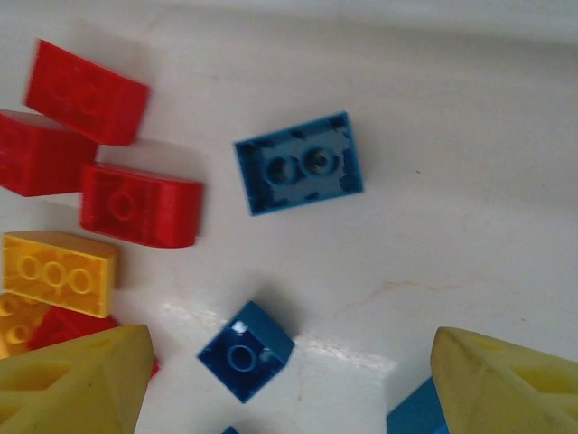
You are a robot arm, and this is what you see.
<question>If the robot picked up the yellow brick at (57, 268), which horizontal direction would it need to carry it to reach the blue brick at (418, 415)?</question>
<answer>right</answer>
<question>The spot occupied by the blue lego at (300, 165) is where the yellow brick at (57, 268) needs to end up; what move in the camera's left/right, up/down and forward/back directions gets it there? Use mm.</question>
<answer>right: 123, up: 48, back: 38</answer>
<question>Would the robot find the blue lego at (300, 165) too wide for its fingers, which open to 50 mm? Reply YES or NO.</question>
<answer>NO</answer>
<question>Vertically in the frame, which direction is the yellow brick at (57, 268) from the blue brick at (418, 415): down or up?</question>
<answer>up</answer>
